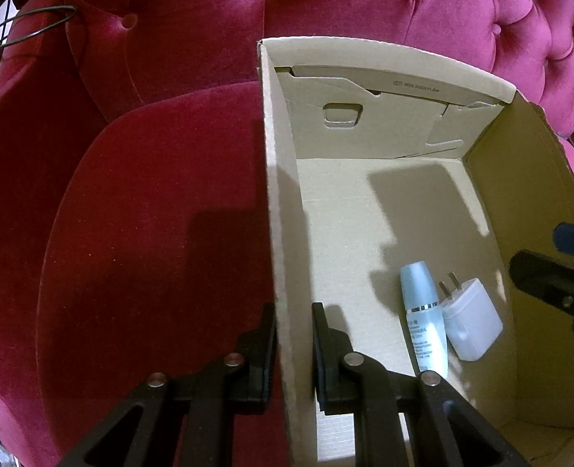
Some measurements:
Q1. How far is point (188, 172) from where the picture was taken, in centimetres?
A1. ~22 cm

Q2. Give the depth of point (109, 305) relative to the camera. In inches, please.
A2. ~7 in

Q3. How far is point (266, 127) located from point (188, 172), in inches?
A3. ~6 in

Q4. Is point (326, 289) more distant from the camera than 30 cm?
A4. no

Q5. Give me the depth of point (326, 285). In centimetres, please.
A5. ~17 cm

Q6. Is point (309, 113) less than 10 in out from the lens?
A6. yes

